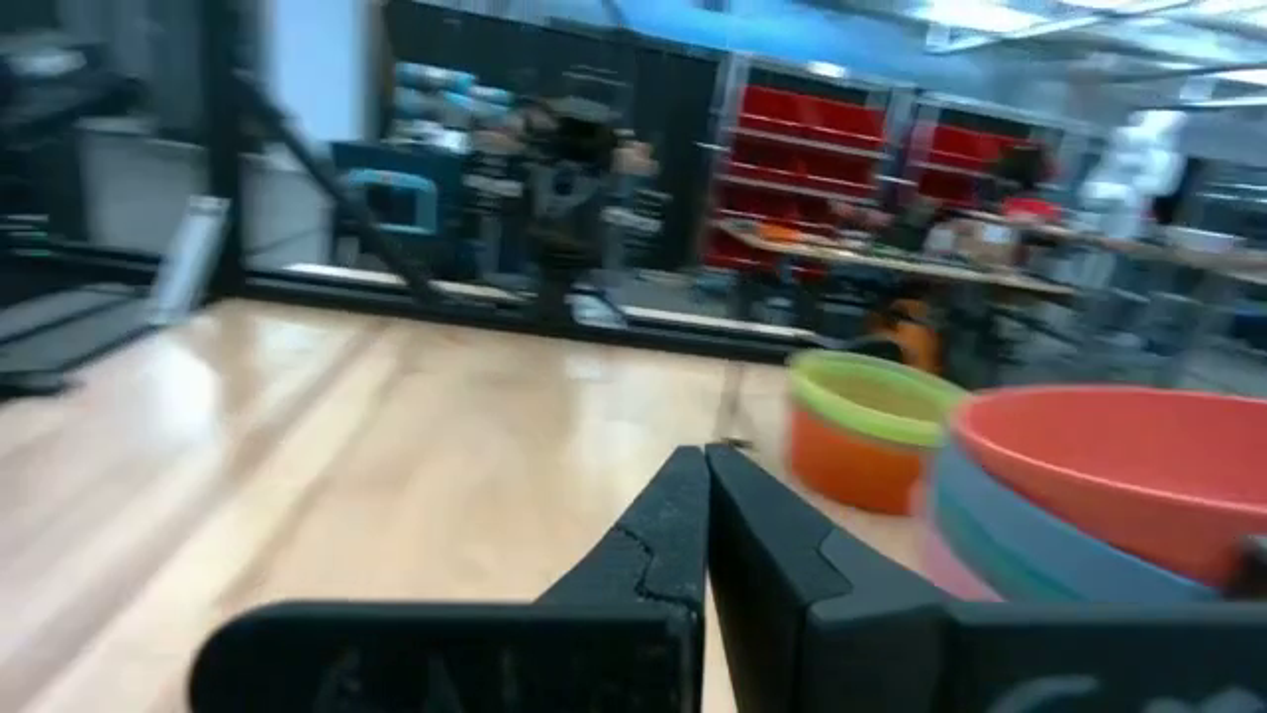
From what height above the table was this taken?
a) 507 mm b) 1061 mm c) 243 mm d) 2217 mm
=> c
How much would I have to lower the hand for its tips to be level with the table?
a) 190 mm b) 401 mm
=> a
